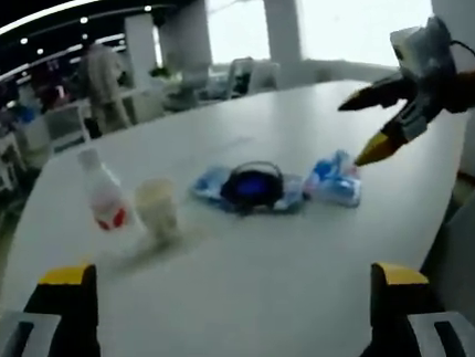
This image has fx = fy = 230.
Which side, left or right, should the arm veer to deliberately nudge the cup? Left
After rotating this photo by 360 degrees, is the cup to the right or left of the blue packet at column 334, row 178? Left
